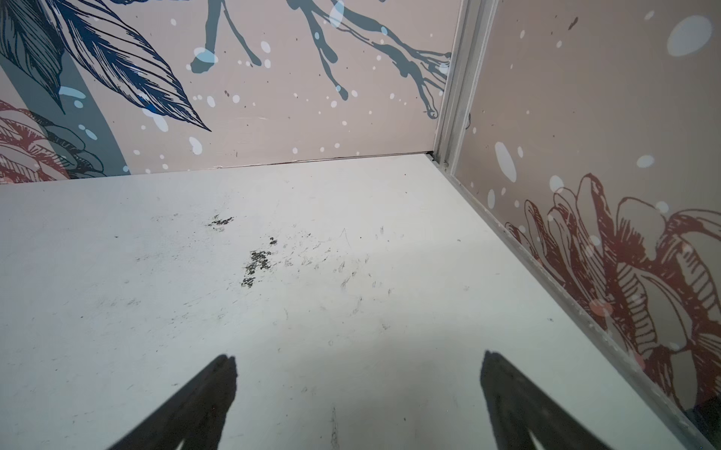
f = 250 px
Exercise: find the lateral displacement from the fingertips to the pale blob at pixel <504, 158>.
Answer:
Right by 21.9 cm.
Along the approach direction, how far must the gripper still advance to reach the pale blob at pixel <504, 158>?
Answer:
31.0 cm.
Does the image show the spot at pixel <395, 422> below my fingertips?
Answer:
Yes.
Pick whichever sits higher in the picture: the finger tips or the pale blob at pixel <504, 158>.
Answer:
The pale blob at pixel <504, 158>.
